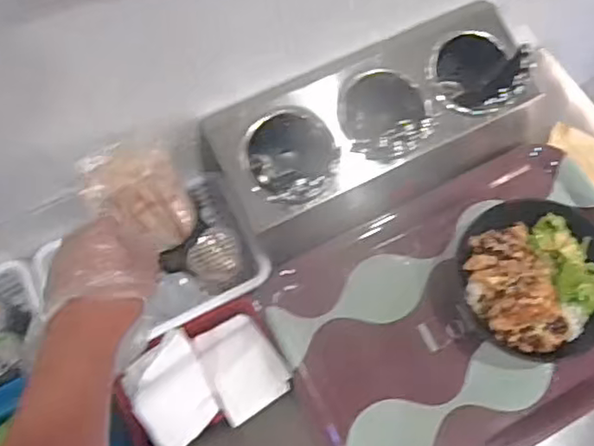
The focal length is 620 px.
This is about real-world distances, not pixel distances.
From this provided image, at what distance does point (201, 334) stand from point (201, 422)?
105 millimetres

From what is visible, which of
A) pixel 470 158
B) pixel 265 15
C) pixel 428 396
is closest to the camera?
pixel 265 15

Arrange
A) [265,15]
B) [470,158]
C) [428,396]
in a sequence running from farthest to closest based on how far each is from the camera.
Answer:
1. [470,158]
2. [428,396]
3. [265,15]

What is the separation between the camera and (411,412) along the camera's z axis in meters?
0.669

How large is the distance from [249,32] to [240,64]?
1.85 inches

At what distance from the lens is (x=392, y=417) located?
2.185 ft

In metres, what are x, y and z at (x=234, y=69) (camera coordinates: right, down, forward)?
(-0.064, -0.168, 0.697)

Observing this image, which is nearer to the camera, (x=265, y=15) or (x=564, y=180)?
(x=265, y=15)

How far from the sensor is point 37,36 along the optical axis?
58.1 cm

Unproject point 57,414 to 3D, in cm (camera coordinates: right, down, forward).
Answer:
(-16.1, 13.2, 47.2)

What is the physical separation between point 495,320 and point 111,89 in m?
0.465

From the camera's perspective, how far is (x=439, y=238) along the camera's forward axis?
82.8 centimetres

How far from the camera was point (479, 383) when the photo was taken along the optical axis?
2.221 ft

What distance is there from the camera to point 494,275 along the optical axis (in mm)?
663

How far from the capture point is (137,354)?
767 millimetres

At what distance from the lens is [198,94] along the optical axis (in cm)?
71.7

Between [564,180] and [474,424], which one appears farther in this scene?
[564,180]

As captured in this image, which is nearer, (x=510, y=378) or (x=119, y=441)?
(x=510, y=378)

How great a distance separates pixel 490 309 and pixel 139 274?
0.357 meters

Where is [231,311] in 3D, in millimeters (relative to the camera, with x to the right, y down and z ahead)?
(-76, 109, 807)

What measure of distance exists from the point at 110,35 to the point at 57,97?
9.4cm

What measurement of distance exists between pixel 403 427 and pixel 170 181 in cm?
35.6

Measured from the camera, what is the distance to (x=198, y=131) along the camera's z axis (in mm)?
749
